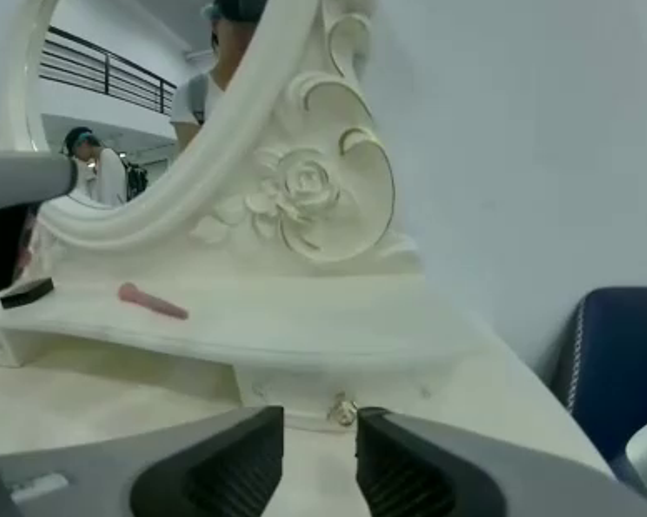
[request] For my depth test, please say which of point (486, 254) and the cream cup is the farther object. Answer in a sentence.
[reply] I don't see the cream cup anywhere in the frame.
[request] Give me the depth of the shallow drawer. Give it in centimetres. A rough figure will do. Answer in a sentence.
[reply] The depth is 18 centimeters.
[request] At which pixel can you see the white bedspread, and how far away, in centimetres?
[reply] This photo doesn't show any white bedspread.
